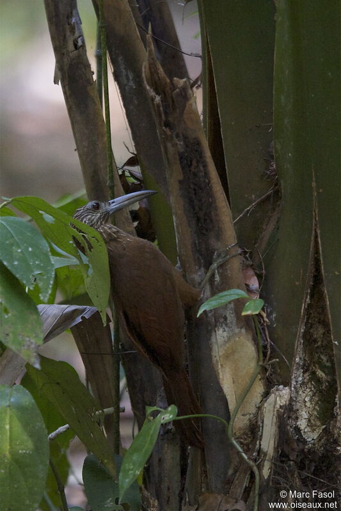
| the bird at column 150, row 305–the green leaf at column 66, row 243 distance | 208 mm. |
